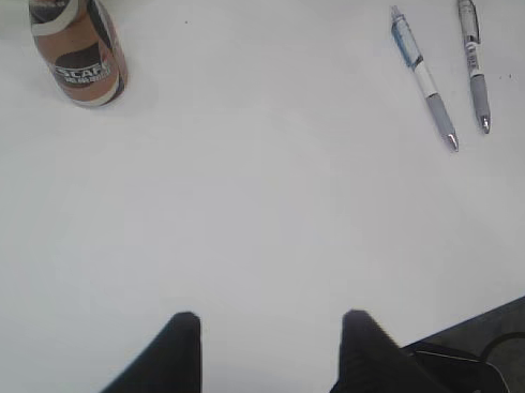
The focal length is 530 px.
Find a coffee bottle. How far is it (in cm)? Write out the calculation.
Pixel: (72, 27)
Opposite edges: (37, 45), (110, 21)
Size in pixels = √((110 − 37)² + (45 − 21)²) = 77 px
Real size ≈ 5.2 cm
Distance from the camera = focal length × real size / size in pixels = 530 × 5.2 / 77 = 35.8 cm
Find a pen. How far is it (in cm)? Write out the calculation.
Pixel: (403, 34)
Opposite edges: (391, 8), (454, 150)
Size in pixels = √((454 − 391)² + (150 − 8)²) = 155 px
Real size ≈ 14.6 cm
Distance from the camera = focal length × real size / size in pixels = 530 × 14.6 / 155 = 49.9 cm
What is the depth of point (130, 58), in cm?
45.8
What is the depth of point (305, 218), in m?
0.44
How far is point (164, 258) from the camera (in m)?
0.42
